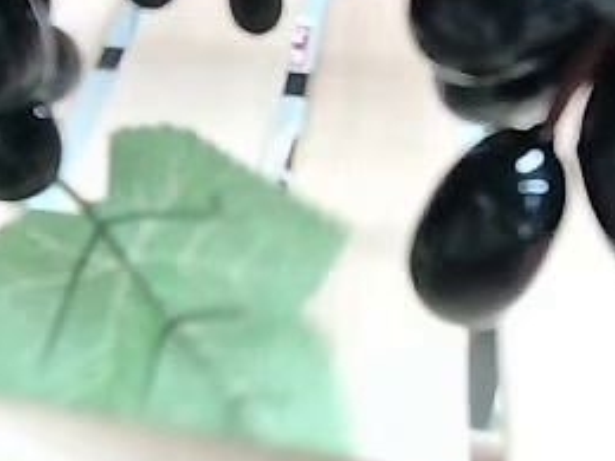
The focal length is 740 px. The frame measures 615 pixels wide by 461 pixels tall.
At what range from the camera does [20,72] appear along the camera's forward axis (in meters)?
0.099

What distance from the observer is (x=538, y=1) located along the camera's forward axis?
3.44 inches

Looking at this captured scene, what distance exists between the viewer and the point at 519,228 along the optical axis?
10.1cm

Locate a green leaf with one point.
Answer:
[166, 303]

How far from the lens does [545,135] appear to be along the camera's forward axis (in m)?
0.102

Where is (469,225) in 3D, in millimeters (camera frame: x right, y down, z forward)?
(23, -1, 102)

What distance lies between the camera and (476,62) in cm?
9.4

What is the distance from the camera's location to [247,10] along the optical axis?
0.176m

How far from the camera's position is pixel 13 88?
100 mm

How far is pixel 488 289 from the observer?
0.105 metres
